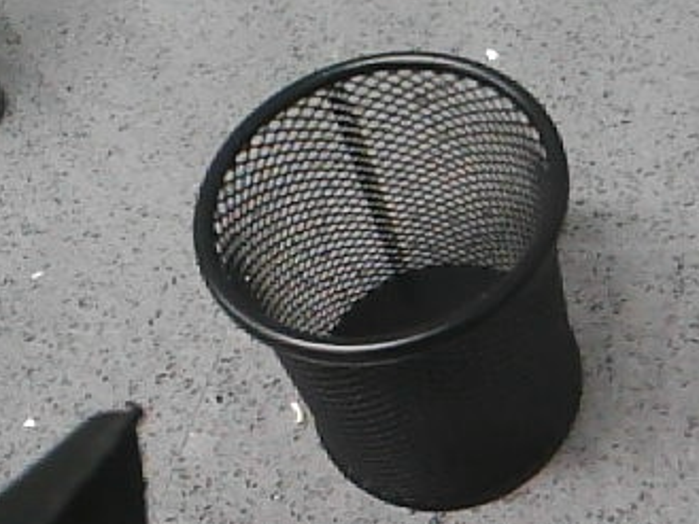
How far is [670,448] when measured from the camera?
0.285 meters

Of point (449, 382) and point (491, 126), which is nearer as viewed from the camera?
point (449, 382)

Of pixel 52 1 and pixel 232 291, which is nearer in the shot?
pixel 232 291

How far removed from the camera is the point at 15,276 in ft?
1.249

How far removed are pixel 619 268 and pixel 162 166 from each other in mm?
175

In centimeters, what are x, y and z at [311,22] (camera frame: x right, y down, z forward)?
(-1.6, -9.8, 42.3)

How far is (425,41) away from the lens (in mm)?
402

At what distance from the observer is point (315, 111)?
273mm

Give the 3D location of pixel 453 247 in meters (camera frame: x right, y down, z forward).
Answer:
(0.032, -0.005, 0.321)

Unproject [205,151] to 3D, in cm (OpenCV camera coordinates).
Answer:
(-5.4, -4.2, 39.5)

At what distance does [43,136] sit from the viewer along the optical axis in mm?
421

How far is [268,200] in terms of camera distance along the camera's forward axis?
276 mm

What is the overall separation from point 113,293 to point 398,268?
0.337 feet

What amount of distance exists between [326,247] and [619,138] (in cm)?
11.6

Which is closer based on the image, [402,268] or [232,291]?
[232,291]

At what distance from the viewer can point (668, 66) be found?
36.4 centimetres

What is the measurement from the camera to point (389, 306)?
1.069 feet

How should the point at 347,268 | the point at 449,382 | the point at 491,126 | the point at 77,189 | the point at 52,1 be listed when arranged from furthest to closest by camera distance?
the point at 52,1
the point at 77,189
the point at 347,268
the point at 491,126
the point at 449,382

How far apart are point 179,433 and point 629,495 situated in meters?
0.135

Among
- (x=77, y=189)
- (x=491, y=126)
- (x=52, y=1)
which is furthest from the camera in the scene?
(x=52, y=1)

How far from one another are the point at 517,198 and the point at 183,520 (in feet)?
0.436

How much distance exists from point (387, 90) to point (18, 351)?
16.5cm

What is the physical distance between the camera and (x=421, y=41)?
15.83 inches
